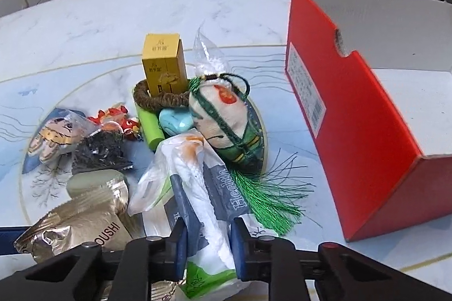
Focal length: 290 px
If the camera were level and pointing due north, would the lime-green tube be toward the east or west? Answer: West.
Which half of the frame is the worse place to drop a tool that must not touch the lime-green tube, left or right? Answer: Left.
